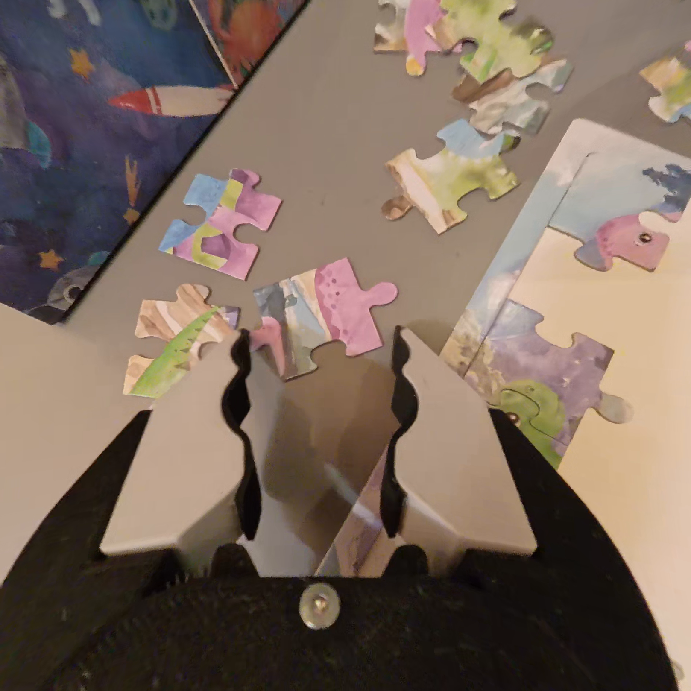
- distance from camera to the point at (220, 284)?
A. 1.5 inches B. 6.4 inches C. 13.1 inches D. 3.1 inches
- B
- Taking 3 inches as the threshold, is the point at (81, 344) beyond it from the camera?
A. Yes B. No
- A
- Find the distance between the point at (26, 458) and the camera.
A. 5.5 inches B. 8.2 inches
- A
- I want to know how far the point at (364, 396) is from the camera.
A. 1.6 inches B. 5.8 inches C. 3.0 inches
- B
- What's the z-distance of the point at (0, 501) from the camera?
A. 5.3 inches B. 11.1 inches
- A
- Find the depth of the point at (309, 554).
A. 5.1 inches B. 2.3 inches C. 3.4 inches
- A
